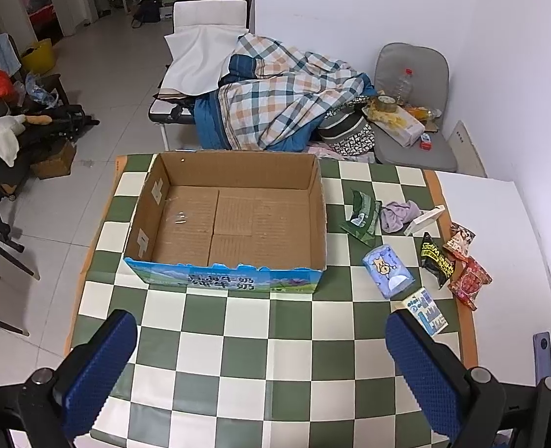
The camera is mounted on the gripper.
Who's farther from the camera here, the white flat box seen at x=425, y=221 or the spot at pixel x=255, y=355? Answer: white flat box seen at x=425, y=221
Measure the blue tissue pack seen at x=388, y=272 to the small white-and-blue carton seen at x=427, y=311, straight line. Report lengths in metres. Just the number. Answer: 0.111
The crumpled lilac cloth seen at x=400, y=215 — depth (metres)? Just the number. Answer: 0.611
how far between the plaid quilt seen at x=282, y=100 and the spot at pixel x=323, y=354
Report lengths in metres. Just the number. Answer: 0.952
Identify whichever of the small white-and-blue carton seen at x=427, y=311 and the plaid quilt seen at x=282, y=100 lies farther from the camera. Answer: plaid quilt
